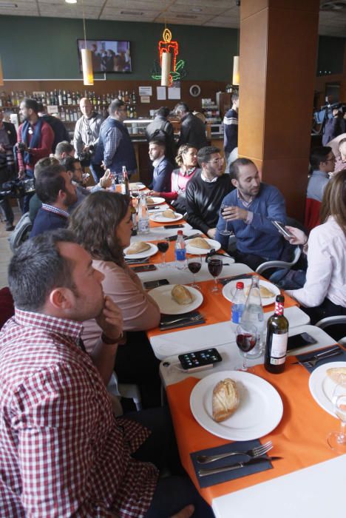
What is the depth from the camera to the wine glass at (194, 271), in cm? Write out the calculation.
Edges: (196, 256), (193, 287)
Physical size parallel to the image plane ≈ 16.3 cm
Size in pixels = √((196 - 193)² + (287 - 256)²) = 31 px
Focal length ≈ 370 px
Depth = focal length × physical size / size in pixels = 370 × 16.3 / 31 = 194.5 cm
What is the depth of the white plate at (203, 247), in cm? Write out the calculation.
Edges: (185, 247), (220, 244)
Physical size parallel to the image plane ≈ 23.9 cm
Size in pixels = √((220 - 185)² + (247 - 244)²) = 35 px
Depth = focal length × physical size / size in pixels = 370 × 23.9 / 35 = 252.7 cm
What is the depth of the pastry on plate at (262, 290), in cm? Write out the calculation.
Edges: (245, 290), (275, 294)
Physical size parallel to the image plane ≈ 14.7 cm
Size in pixels = √((275 - 245)² + (294 - 290)²) = 30 px
Depth = focal length × physical size / size in pixels = 370 × 14.7 / 30 = 181.3 cm
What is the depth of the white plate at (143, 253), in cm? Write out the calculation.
Edges: (124, 253), (157, 249)
Physical size parallel to the image plane ≈ 22.9 cm
Size in pixels = √((157 - 124)² + (253 - 249)²) = 33 px
Depth = focal length × physical size / size in pixels = 370 × 22.9 / 33 = 256.8 cm
